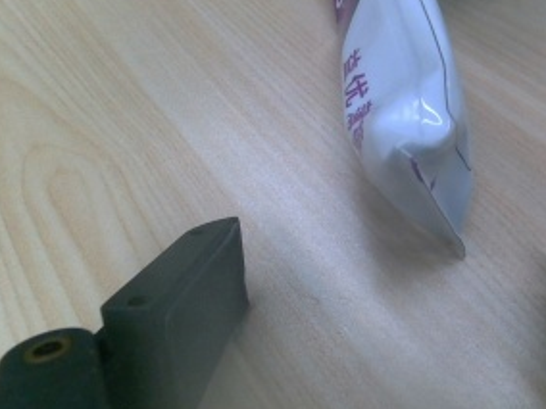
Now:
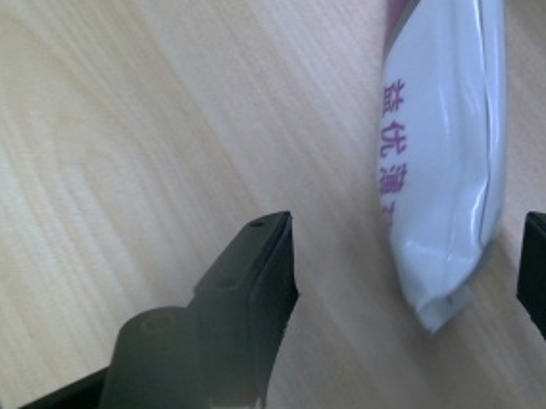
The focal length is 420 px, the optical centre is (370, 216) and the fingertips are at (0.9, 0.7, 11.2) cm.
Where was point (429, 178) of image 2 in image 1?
[391, 89]
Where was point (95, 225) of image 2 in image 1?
[47, 238]
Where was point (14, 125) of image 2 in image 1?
out of view
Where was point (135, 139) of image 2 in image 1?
[107, 155]
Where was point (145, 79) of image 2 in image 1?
[124, 109]
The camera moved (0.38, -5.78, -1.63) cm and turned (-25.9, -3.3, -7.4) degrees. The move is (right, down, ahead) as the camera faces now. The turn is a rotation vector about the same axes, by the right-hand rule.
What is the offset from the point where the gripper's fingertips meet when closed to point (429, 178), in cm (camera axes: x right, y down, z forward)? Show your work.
Same point in image 1: (391, 89)
Lens distortion: small
Corrected for the turn = (391, 89) rotated by (25.9, 3.3, 7.4) degrees = (462, -166)
Parallax in y = -166 - 178 = -344 px
Pixels from centre = -166 - 216 = -382 px
Depth = (focal length * move down - pixels from centre * move ahead) / parallax = (420 * (-5.78) - (-382) * (-1.63)) / (-344) = (-2427.6 - 622.66) / (-344) = -3050.26 / (-344) = 8.9 cm
Right of the camera = (x - centre x) * depth / focal length = (429 - 370) * 8.9 / 420 = 1.3 cm
Down from the camera = (y - centre y) * depth / focal length = (178 - 216) * 8.9 / 420 = -0.8 cm
From the fingertips = (right, down, depth) - fingertips = (1.3, -0.8, 8.9) - (0.9, 0.7, 11.2) = (0.4, -1.5, -2.3) cm
Would the fingertips close on that exact spot? no
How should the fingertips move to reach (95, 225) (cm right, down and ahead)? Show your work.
Same point in image 1: (47, 238)
Lens distortion: small
Corrected for the turn = (47, 238) rotated by (25.9, 3.3, 7.4) degrees = (65, -3)
Parallax in y = -3 - 225 = -228 px
Pixels from centre = -3 - 216 = -219 px
Depth = (focal length * move down - pixels from centre * move ahead) / parallax = (420 * (-5.78) - (-219) * (-1.63)) / (-228) = (-2427.6 - 356.97) / (-228) = -2784.57 / (-228) = 12.2 cm
Right of the camera = (x - centre x) * depth / focal length = (95 - 370) * 12.2 / 420 = -8.0 cm
Down from the camera = (y - centre y) * depth / focal length = (225 - 216) * 12.2 / 420 = 0.3 cm
From the fingertips = (right, down, depth) - fingertips = (-8.0, 0.3, 12.2) - (0.9, 0.7, 11.2) = (-8.9, -0.4, 1.0) cm
Would the fingertips close on that exact spot? no
